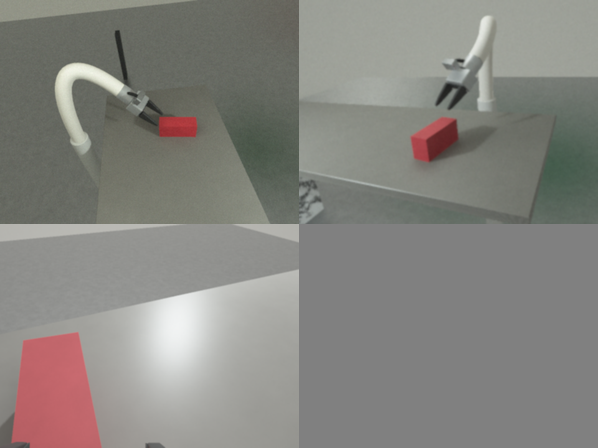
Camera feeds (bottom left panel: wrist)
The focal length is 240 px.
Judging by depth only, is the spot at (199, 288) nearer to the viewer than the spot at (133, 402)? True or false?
False.
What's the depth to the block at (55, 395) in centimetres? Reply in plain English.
I'd estimate 20.3 cm.
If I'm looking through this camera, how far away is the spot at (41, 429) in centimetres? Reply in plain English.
17.6 cm, roughly.
